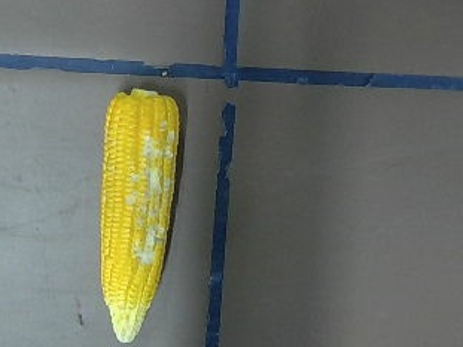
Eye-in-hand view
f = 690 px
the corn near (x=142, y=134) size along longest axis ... 18.2 cm
